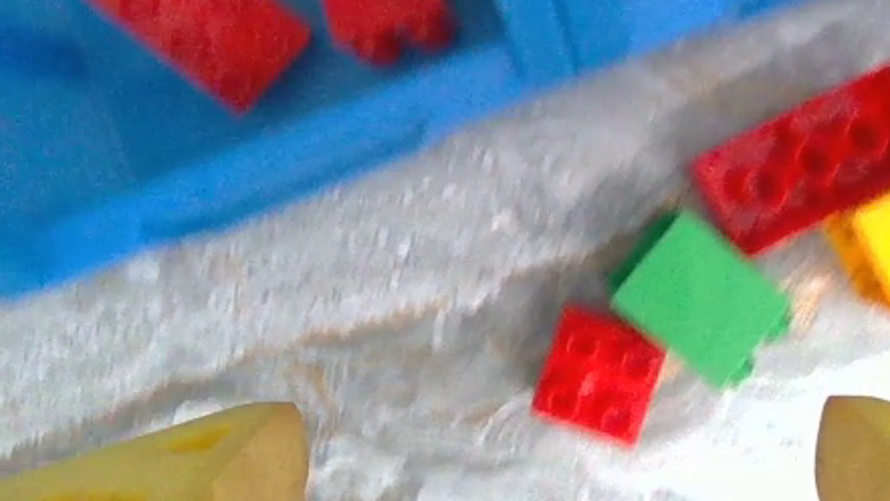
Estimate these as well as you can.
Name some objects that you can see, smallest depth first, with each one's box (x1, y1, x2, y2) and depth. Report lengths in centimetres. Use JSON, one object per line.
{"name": "green toy brick", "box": [611, 212, 789, 388], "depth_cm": 21.3}
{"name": "red toy brick", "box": [533, 305, 664, 444], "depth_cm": 22.4}

